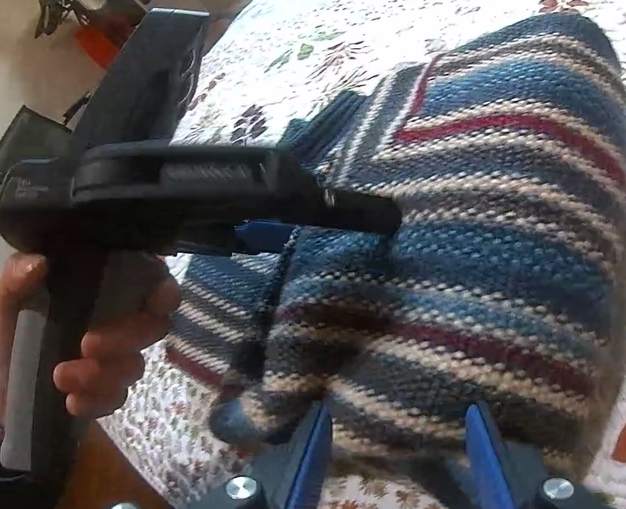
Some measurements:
1. How far does the spot at (427, 496) lie from the point of view of this shot (m)?
0.184
2. distance from camera to the spot at (546, 159) (m)?
0.144
3. From the camera, how far is the spot at (584, 313) (m)?
0.129
